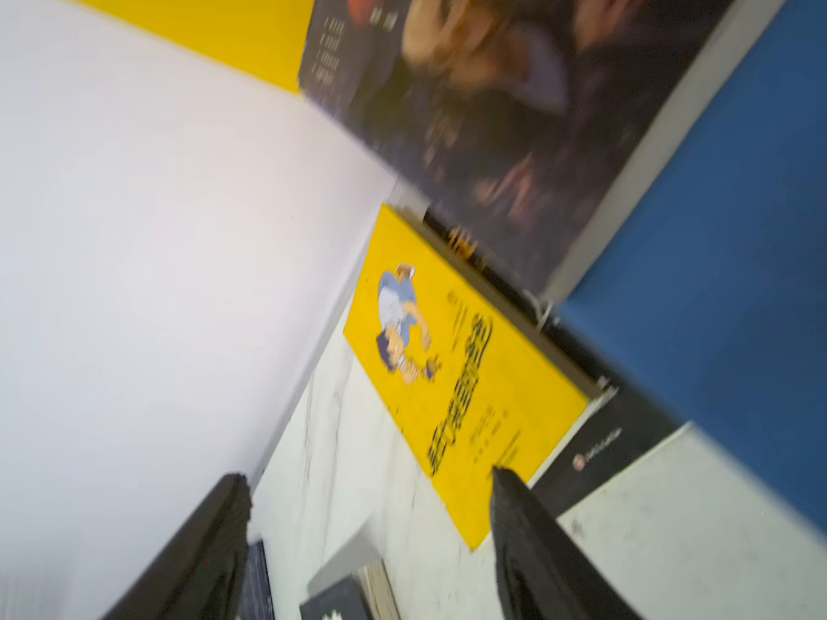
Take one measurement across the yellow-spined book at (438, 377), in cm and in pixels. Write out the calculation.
True span ~ 20.8 cm
Opposite edges: (353, 296), (537, 471)
Apparent span = sqrt((537 - 353)**2 + (471 - 296)**2) = 254 px
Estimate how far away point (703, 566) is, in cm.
20.0
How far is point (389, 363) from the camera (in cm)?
36.1
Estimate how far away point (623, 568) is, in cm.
22.6
